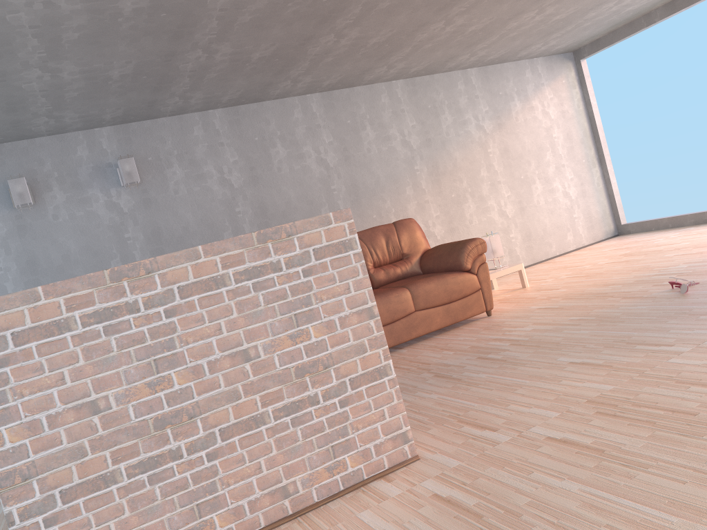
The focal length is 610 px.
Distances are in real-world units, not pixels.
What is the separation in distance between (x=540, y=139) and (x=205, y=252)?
6330 millimetres

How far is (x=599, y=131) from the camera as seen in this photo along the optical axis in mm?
7936

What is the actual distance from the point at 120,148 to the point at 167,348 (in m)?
3.99

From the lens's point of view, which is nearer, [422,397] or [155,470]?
[155,470]

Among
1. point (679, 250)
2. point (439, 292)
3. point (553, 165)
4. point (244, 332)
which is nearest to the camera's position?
point (244, 332)

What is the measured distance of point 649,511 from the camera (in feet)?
5.53

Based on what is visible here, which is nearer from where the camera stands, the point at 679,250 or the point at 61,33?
the point at 61,33

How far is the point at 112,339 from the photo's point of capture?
2039 mm

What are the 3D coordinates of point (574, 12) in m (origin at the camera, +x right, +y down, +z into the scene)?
(2.16, -2.48, 5.99)

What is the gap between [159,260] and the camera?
2119 mm

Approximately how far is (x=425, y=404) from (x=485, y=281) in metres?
2.05

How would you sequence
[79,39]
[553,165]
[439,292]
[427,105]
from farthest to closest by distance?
1. [553,165]
2. [427,105]
3. [439,292]
4. [79,39]

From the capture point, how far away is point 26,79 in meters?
3.96

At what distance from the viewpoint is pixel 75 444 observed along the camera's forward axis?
1.97 m

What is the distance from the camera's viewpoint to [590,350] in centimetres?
332

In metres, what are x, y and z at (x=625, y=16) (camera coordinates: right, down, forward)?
(3.02, -2.75, 6.79)

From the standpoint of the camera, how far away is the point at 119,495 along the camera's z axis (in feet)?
6.61

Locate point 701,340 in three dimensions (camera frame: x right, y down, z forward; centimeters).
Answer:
(170, 37, 299)

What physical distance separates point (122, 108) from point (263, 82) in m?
1.23

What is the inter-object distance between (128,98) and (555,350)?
374cm

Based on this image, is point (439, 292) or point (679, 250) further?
point (679, 250)

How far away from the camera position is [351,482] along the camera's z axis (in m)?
2.36

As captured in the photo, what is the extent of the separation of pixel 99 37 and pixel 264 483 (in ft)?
9.26
